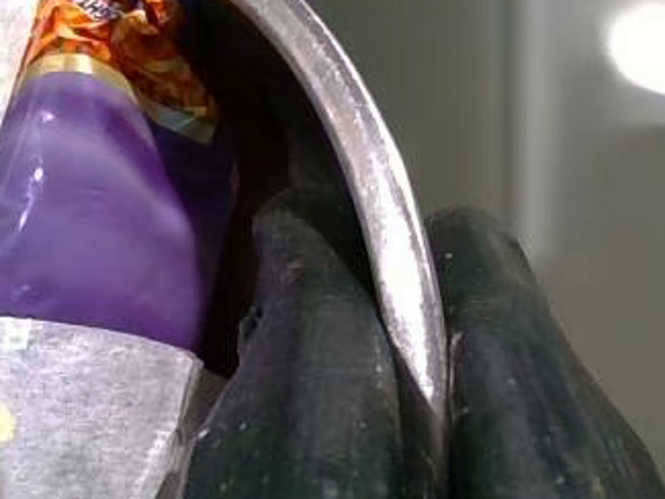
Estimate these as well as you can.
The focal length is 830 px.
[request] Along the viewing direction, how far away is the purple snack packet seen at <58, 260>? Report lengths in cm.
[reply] 10.1
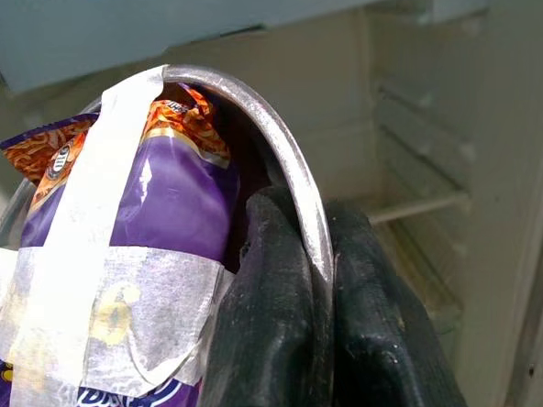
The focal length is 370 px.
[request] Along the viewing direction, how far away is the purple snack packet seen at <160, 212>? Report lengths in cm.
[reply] 10.7
